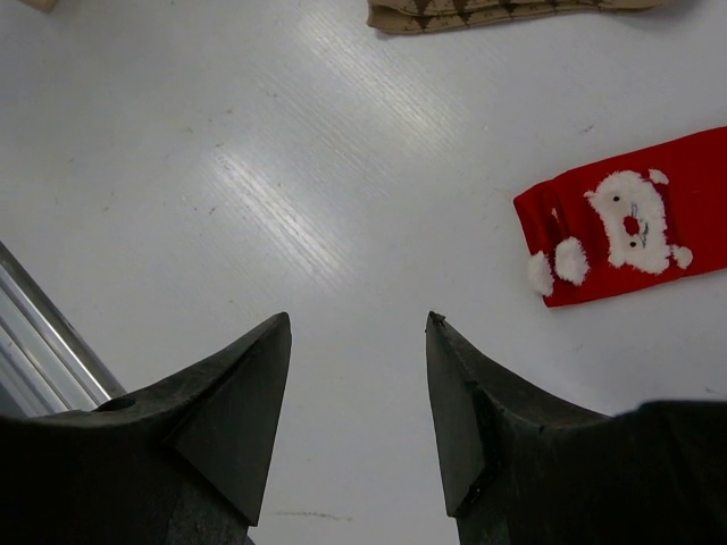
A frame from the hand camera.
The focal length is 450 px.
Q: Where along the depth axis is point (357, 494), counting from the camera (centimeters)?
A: About 33.8cm.
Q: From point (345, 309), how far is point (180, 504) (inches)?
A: Around 10.3in.
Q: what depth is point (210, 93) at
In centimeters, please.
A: It's about 35.3cm away.
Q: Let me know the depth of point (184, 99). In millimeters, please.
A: Around 360mm.
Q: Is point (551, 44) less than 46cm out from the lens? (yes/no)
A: Yes.
